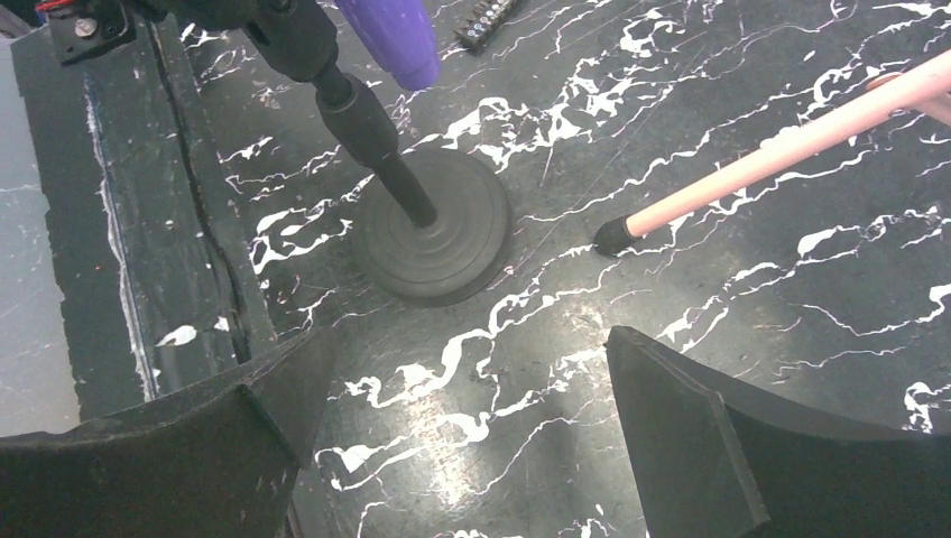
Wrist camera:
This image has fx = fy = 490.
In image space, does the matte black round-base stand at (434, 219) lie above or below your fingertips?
Above
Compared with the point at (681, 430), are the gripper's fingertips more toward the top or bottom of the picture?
Top
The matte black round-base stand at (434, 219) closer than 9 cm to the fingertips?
No
